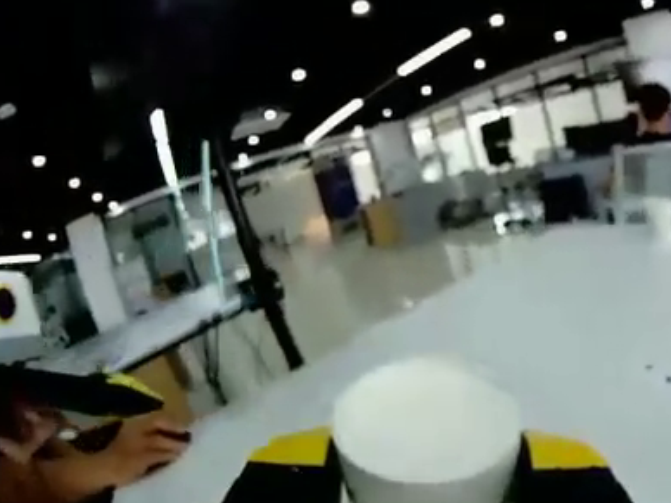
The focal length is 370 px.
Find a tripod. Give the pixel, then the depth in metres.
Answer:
(262, 292), 0.718 metres

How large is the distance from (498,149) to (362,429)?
4835mm

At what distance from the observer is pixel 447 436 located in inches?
3.33

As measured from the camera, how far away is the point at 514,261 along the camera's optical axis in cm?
77.0

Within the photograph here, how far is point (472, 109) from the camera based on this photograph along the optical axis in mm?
5170

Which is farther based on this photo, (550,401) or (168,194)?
(168,194)

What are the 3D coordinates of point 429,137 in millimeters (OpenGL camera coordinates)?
(1407, 1803, -5416)

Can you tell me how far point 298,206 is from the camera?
6.018 m

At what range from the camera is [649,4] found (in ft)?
7.771

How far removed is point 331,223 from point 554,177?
3.446 meters

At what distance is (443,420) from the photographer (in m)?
0.090

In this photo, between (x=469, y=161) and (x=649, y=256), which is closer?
(x=649, y=256)

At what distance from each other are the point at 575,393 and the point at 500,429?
30.0 cm

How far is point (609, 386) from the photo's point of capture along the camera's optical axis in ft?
0.892

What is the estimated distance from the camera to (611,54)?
3.654m

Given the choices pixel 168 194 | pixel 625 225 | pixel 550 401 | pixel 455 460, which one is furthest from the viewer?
pixel 168 194

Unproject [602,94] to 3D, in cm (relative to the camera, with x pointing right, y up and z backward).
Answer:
(376.5, 247.2, -401.1)

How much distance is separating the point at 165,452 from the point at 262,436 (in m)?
0.162
